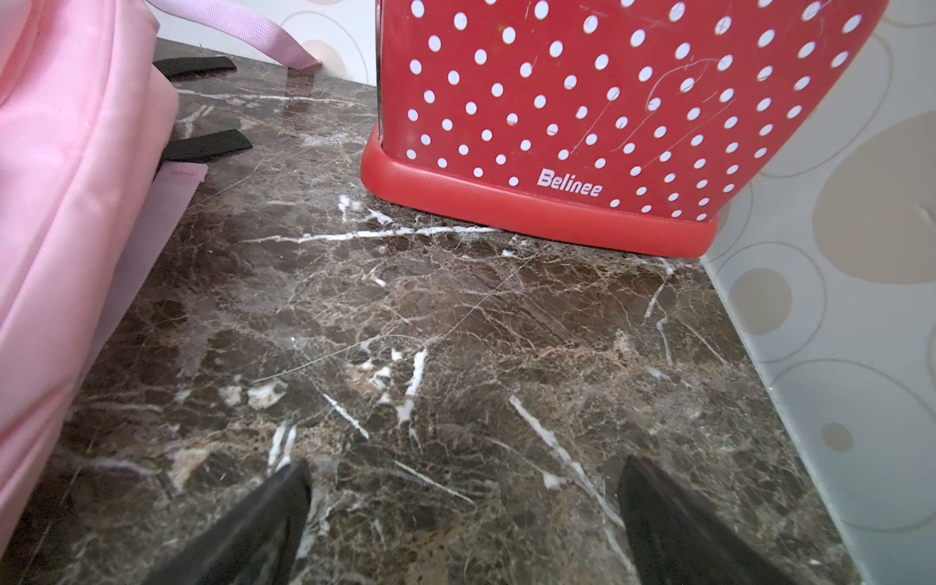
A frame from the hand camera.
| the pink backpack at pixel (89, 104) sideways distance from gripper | Left by 6 in |
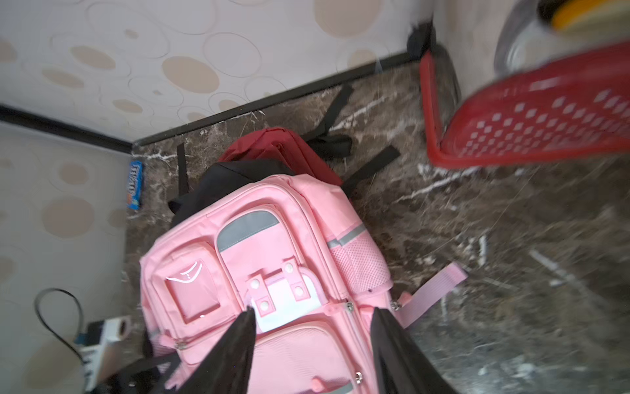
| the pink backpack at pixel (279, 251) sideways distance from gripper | Left by 2 in |
